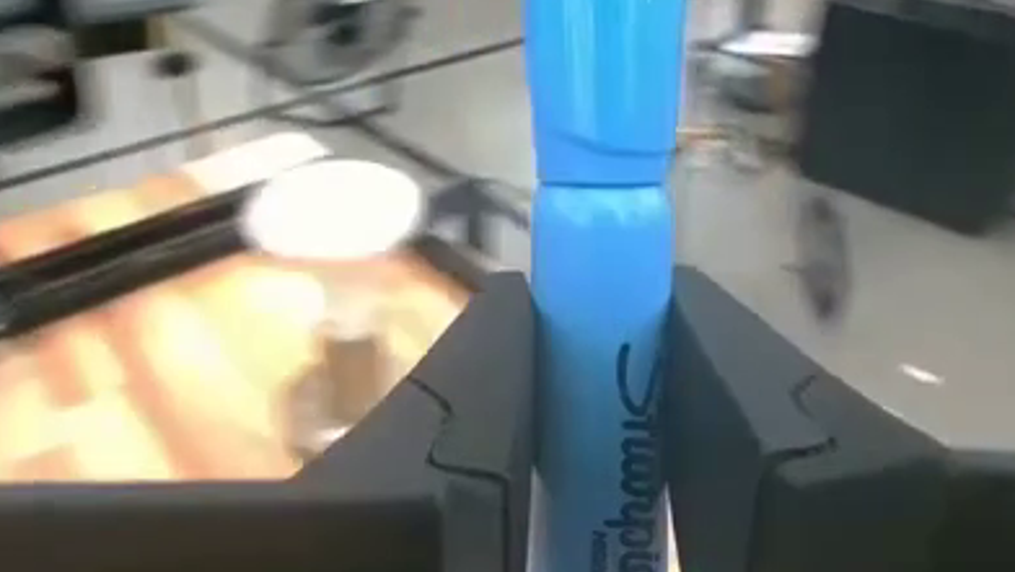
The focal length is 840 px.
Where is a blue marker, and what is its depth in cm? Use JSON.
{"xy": [604, 11], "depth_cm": 8.7}
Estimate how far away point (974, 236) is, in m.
2.321
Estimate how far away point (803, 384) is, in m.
0.073
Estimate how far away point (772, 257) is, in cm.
222.2
